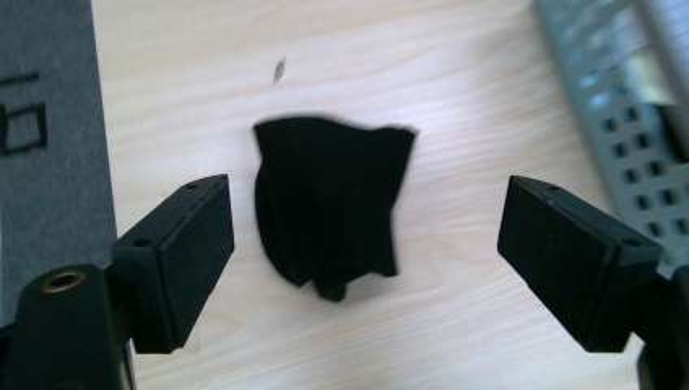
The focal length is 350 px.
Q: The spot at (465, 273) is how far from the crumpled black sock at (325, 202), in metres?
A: roughly 0.090 metres
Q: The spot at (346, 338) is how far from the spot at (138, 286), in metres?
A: roughly 0.146 metres
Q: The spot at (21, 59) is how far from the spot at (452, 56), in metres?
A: roughly 1.153 metres
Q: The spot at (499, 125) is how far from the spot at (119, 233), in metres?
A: roughly 0.236 metres
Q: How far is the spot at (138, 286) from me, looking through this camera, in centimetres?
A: roughly 6.7 centimetres
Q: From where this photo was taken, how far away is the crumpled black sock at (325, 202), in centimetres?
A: roughly 20.4 centimetres
